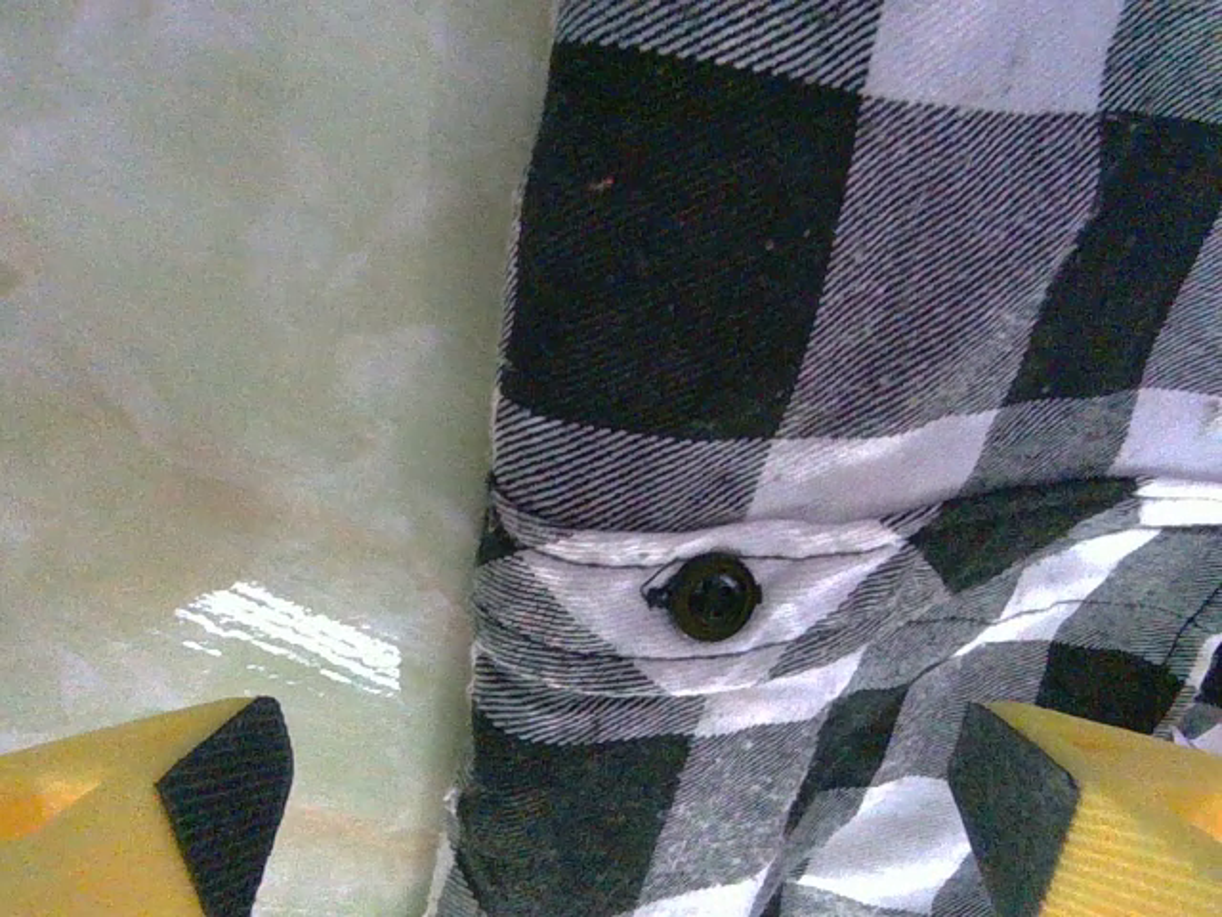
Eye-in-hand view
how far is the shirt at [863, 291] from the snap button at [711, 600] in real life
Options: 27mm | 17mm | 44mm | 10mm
44mm
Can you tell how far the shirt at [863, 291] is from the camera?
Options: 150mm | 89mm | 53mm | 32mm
89mm
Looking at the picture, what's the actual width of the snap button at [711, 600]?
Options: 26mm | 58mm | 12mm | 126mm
12mm
